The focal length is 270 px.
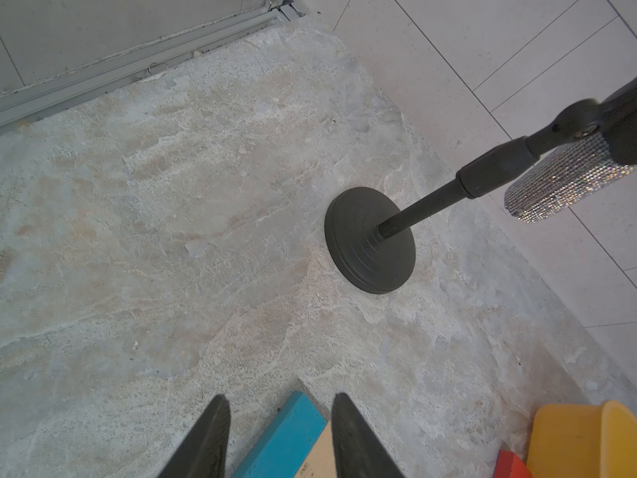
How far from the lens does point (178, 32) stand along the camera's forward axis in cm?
31.6

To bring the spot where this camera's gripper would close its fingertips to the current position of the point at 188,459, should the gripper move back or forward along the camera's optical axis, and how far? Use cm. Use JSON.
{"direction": "back", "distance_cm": 3.4}

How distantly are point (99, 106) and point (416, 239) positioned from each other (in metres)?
0.342

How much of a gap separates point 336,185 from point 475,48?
0.822 feet

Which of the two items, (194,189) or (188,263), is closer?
(188,263)

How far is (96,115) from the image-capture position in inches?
7.70

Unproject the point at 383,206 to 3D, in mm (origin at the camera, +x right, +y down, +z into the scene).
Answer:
(69, -32, 310)

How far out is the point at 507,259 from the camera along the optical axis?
1.416ft

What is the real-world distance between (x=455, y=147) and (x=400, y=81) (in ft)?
0.406

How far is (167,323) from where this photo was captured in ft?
0.573

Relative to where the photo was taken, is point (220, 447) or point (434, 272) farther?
point (434, 272)

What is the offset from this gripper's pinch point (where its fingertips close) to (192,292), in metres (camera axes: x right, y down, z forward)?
(-0.083, -0.016, 0.098)

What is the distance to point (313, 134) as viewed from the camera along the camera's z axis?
31.5cm

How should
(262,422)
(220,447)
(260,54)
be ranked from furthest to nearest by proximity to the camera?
(260,54) > (262,422) > (220,447)

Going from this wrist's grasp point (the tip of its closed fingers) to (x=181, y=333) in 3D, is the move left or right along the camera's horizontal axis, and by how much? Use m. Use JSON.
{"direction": "left", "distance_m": 0.085}

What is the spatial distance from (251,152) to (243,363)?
0.182 meters

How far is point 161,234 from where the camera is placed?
192 millimetres

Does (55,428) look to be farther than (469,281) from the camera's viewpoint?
No

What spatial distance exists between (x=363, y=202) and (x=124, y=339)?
0.244 m

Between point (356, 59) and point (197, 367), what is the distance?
0.429 metres

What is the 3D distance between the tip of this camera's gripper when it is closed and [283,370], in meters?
0.123

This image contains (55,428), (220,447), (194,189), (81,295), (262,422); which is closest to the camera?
(220,447)

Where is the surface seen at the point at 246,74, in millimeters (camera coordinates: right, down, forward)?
(-82, -169, 294)

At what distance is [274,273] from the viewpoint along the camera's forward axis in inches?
9.07

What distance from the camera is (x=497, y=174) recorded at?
0.638ft

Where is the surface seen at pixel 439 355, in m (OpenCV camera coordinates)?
(0.124, 0.116, 0.297)

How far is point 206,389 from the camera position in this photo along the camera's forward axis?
174 millimetres
